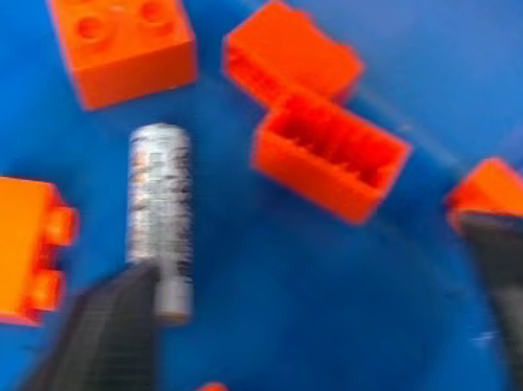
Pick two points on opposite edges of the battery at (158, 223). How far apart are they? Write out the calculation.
Real span ≈ 1.4 cm
Edges: (128, 223), (190, 223)
Span in pixels = 190 - 128 = 62 px
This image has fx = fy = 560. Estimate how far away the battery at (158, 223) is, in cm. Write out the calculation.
Depth = focal length · real span / span in pixels = 560 · 1.4 / 62 = 12.6 cm
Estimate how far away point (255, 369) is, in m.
0.127
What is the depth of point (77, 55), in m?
0.134
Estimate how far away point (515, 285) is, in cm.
8.1
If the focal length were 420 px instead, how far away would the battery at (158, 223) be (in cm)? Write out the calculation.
Depth = focal length · real span / span in pixels = 420 · 1.4 / 62 = 9.5 cm
